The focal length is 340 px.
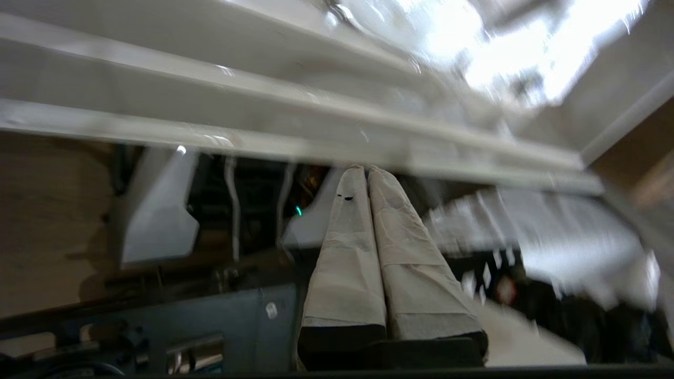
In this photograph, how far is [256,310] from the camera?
0.389 metres

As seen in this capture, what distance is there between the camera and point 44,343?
0.909 feet

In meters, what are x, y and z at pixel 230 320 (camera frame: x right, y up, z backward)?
(-0.114, -0.135, -0.372)

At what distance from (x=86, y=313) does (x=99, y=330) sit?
1.9cm

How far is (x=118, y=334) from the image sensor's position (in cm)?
30.6

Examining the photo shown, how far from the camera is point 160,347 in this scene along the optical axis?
332 millimetres

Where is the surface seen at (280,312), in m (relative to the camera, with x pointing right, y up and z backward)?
(-0.067, -0.139, -0.411)

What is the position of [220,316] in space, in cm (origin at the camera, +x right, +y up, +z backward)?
(-12.2, -12.8, -36.5)

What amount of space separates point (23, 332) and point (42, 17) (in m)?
0.238

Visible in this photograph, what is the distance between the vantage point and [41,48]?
0.193 m

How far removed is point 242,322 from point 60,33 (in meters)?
0.303

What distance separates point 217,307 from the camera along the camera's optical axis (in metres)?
0.360

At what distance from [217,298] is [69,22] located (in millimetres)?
264

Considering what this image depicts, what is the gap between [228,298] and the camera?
0.366 meters

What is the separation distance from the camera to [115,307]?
12.12 inches

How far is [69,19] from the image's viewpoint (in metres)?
0.208
